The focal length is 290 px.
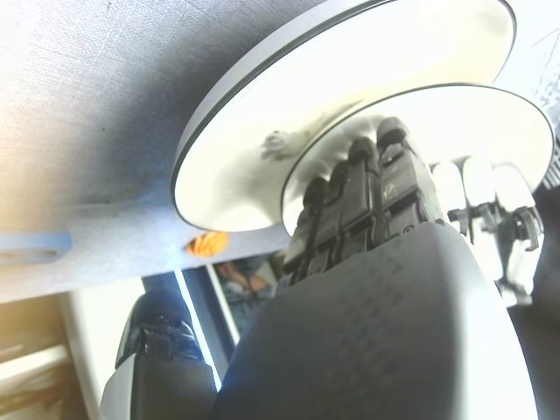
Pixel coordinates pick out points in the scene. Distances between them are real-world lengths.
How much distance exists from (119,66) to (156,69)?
0.038ft

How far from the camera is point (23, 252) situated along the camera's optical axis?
0.153 metres

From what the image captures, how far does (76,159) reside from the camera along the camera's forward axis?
0.121 meters

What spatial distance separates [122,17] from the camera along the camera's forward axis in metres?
0.081

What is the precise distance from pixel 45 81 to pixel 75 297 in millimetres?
532

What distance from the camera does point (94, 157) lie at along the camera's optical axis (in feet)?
0.409

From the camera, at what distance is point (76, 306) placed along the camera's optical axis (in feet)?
1.584

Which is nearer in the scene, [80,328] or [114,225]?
[114,225]

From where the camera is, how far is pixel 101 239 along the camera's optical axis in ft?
0.637

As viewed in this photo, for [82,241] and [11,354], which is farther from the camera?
[11,354]

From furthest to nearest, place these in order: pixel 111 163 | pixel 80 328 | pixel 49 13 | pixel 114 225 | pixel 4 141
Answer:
pixel 80 328 > pixel 114 225 > pixel 111 163 > pixel 4 141 > pixel 49 13

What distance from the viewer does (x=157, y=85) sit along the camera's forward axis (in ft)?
0.348

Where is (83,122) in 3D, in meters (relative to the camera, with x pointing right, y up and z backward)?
(-0.081, 0.038, -0.106)

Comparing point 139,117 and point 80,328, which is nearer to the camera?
point 139,117

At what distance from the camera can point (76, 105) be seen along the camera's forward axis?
0.099m

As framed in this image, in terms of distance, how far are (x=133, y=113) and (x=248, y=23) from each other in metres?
0.056

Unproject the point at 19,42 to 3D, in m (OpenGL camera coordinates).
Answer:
(-0.075, 0.048, -0.074)

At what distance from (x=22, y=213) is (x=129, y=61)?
0.100 m

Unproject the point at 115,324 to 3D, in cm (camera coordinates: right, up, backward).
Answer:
(-31.1, -17.1, -48.6)

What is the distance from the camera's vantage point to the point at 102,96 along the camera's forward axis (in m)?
0.100

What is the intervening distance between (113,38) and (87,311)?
537mm

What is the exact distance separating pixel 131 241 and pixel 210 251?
0.081 metres

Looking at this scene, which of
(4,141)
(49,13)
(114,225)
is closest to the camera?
(49,13)
